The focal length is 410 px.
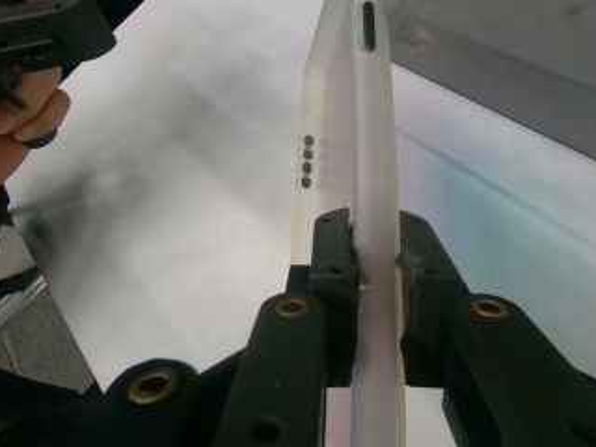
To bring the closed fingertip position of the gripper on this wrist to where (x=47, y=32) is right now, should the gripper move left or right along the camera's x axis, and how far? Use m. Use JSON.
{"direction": "left", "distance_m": 0.115}

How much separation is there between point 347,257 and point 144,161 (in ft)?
0.986

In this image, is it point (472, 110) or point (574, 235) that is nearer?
point (574, 235)

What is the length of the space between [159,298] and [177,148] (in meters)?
0.123

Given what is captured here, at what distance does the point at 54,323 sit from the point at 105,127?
3.499 feet

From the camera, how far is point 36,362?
1200 mm

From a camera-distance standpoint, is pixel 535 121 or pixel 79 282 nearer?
pixel 535 121

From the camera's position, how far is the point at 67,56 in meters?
0.175

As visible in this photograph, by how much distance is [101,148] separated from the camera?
0.377 metres

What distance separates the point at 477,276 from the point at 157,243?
0.220 m

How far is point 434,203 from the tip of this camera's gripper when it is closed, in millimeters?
132

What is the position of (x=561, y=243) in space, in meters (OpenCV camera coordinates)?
(0.132, 0.010, 0.192)

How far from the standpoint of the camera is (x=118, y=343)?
285 millimetres

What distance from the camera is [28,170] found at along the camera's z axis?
41.2 centimetres

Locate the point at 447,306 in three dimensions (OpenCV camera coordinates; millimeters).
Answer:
(28, 15, 74)

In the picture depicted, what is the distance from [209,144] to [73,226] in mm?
137

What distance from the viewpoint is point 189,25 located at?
1.301ft

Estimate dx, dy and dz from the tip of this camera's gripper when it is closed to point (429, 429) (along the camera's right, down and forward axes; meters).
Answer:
(0.045, 0.091, 0.076)

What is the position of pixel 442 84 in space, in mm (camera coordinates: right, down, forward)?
(93, -89, 252)

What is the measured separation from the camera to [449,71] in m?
0.256

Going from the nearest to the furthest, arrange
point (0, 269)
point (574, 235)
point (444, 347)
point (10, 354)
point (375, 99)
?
1. point (444, 347)
2. point (375, 99)
3. point (574, 235)
4. point (10, 354)
5. point (0, 269)

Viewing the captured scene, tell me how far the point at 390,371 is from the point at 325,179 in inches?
5.27

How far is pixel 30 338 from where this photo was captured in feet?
4.090

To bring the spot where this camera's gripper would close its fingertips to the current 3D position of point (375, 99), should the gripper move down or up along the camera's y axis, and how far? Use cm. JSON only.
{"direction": "up", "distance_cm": 3.9}

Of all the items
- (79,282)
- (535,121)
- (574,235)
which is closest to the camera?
(574,235)

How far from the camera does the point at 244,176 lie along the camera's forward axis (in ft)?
0.963

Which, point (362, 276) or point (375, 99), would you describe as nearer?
point (362, 276)
